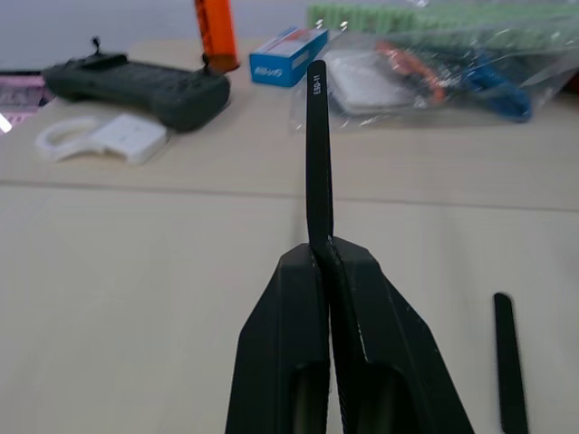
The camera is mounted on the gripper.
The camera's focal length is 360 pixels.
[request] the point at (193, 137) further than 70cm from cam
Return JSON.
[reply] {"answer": false}
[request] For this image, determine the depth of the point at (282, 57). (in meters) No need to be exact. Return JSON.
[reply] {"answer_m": 0.38}
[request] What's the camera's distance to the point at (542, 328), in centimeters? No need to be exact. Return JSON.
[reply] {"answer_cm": 17}
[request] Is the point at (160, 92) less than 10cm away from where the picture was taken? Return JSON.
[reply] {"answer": false}
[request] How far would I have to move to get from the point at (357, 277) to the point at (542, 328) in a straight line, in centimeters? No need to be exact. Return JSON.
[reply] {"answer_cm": 15}
